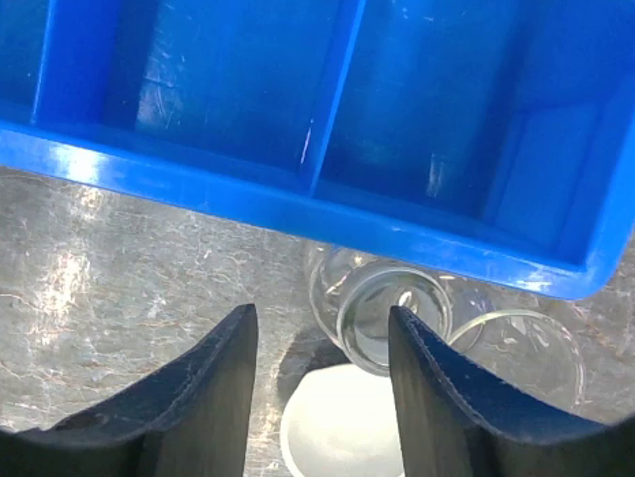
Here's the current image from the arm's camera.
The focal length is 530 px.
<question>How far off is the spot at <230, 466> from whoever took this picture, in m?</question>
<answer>0.104 m.</answer>
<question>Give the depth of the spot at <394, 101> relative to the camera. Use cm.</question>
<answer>22.0 cm.</answer>
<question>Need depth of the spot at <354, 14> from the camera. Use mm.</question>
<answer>156 mm.</answer>
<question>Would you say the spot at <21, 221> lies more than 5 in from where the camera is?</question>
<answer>Yes.</answer>
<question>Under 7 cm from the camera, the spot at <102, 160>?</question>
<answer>No.</answer>
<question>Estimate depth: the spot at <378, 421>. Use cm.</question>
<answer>23.4 cm.</answer>
